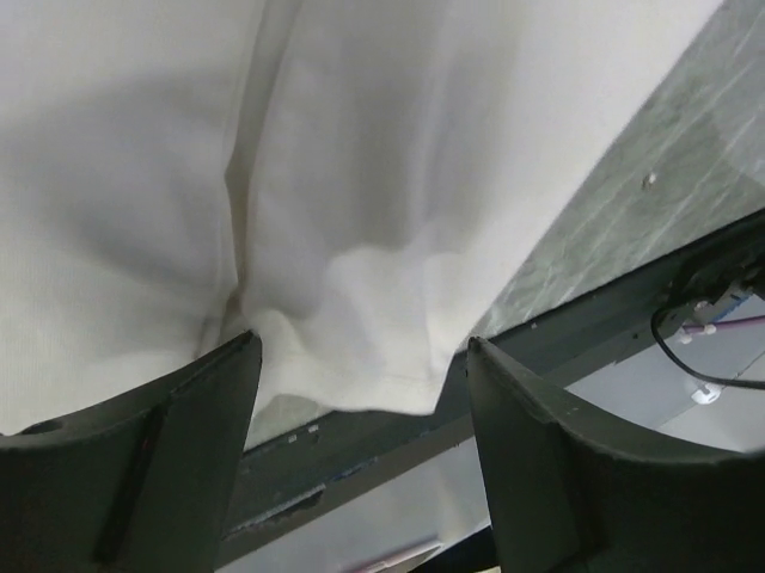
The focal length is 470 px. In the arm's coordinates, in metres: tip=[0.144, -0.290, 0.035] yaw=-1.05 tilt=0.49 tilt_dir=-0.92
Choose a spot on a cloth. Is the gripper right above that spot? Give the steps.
Cloth: at (328, 176)
Going straight down, the gripper lands at: (336, 301)
Gap right in the picture ≈ 0.003 m
Gap up in the picture ≈ 0.047 m
Picture right, in the arm's axes = (cos(yaw), sin(yaw)) = (cos(-1.05), sin(-1.05)) = (0.498, -0.867)
Picture up, in the arm's axes = (-sin(yaw), cos(yaw)) = (0.867, 0.498)
Move = gap right × picture right + gap up × picture up = 0.003 × (0.498, -0.867) + 0.047 × (0.867, 0.498) = (0.042, 0.021) m
Goal = tip + move = (0.144, -0.290) + (0.042, 0.021) = (0.186, -0.269) m
Length of the move = √(0.042² + 0.021²) = 0.047 m
Lined up (within 0.02 m)? 0.047 ≥ 0.02, so no
